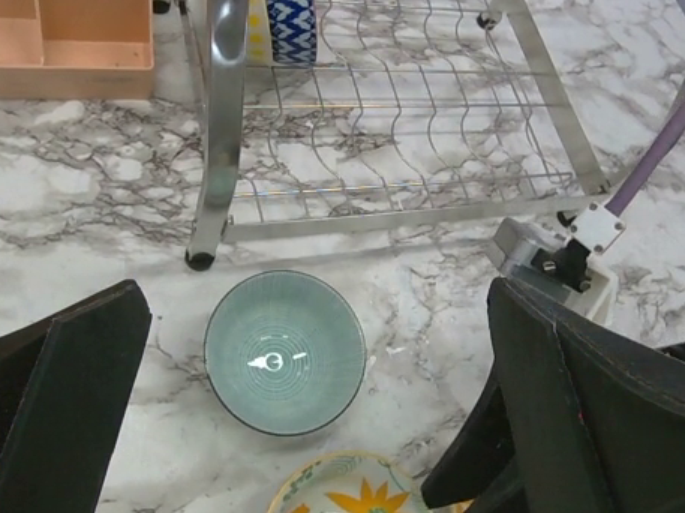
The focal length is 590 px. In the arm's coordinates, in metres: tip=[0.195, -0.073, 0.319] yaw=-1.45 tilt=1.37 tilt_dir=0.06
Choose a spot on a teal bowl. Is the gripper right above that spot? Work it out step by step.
Teal bowl: at (285, 351)
Spot straight below the gripper: (190, 440)
Offset right in the picture ≈ 0.062 m
Offset up in the picture ≈ 0.065 m
Picture right, in the arm's axes = (cos(yaw), sin(yaw)) = (cos(-1.45), sin(-1.45)) = (0.121, -0.993)
Picture up, in the arm's axes = (-sin(yaw), cos(yaw)) = (0.993, 0.121)
Move = offset right × picture right + offset up × picture up = 0.062 × (0.121, -0.993) + 0.065 × (0.993, 0.121) = (0.072, -0.054) m
Goal = tip + move = (0.195, -0.073) + (0.072, -0.054) = (0.267, -0.127) m
Length of the move = √(0.072² + (-0.054)²) = 0.090 m
Lined up (within 0.02 m)? 0.090 ≥ 0.02, so no
